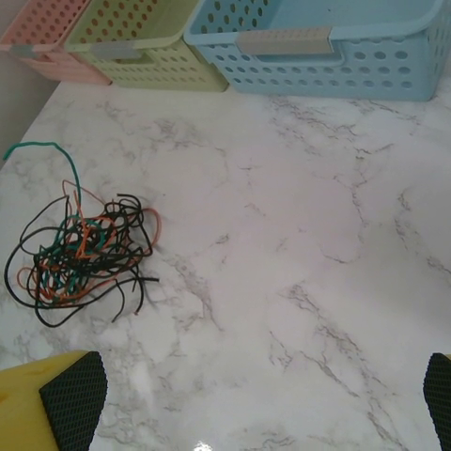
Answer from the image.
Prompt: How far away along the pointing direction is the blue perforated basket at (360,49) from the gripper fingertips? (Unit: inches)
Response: 8.5in

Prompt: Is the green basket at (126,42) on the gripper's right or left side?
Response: Left

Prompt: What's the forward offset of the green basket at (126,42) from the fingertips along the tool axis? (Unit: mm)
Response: 345mm

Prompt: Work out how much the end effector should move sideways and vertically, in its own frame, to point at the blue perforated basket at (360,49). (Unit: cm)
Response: Right: 6.5cm, up: 7.3cm

